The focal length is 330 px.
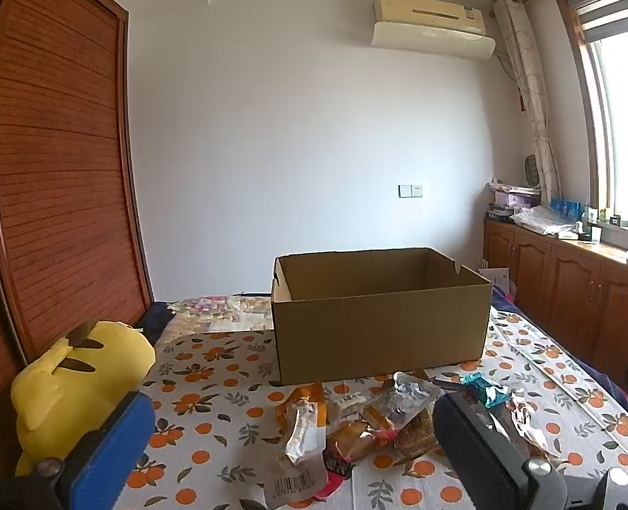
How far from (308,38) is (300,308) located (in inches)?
84.81

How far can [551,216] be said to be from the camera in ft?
5.475

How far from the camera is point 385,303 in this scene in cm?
40.2

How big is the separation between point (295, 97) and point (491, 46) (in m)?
1.440

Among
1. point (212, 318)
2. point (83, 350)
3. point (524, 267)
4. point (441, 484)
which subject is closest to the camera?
point (441, 484)

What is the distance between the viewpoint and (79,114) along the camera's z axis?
79.3 centimetres

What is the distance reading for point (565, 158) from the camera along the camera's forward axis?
1659mm

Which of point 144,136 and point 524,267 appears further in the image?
point 144,136

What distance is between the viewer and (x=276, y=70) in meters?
1.953

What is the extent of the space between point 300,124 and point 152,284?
151.3 centimetres

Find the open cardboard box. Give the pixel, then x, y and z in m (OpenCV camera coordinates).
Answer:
(379, 331), at (0.084, 0.095, 0.412)

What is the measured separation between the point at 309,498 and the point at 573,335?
5.696ft

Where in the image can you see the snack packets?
(352, 423)

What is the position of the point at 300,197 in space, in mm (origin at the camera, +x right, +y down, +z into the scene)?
(-85, -373, 2153)

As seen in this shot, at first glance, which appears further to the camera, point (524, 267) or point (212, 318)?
point (524, 267)

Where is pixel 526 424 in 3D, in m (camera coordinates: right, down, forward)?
(0.250, 0.182, 0.290)

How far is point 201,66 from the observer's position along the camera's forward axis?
6.252ft

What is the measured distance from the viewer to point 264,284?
89.24 inches

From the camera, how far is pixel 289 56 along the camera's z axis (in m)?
1.936
